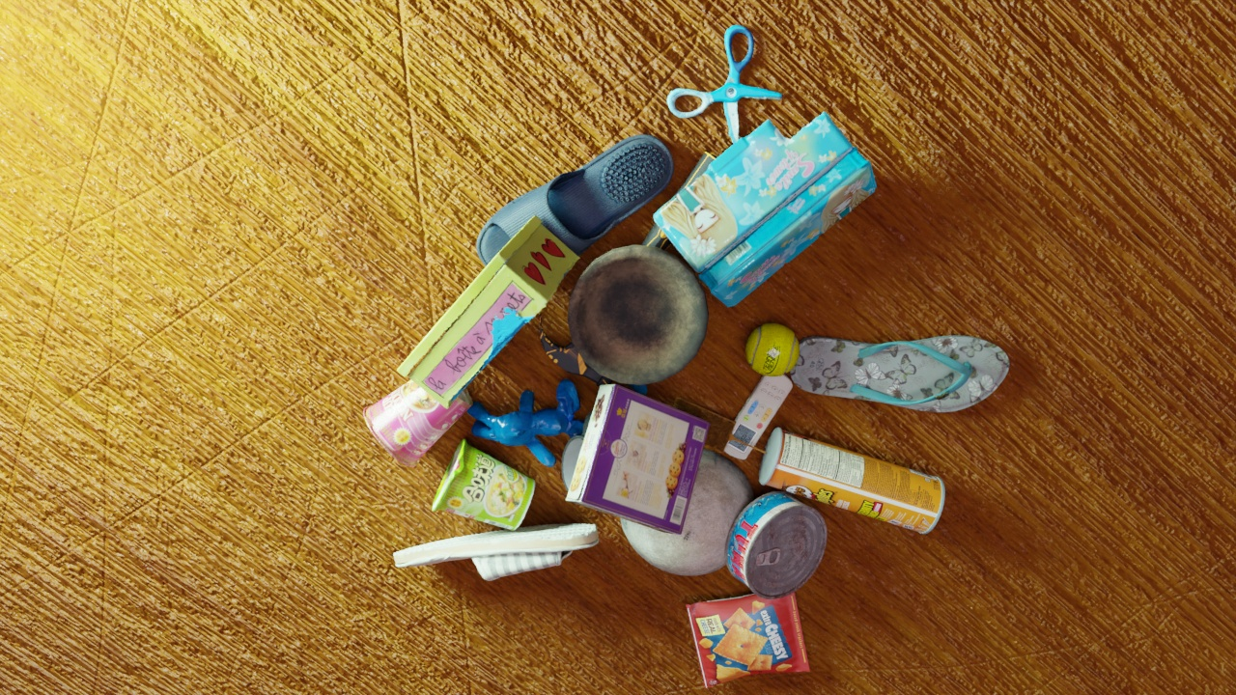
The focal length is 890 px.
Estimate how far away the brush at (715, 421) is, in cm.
112.6
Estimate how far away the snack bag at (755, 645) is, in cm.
119.4
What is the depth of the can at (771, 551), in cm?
112.5
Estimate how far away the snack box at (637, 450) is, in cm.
105.5
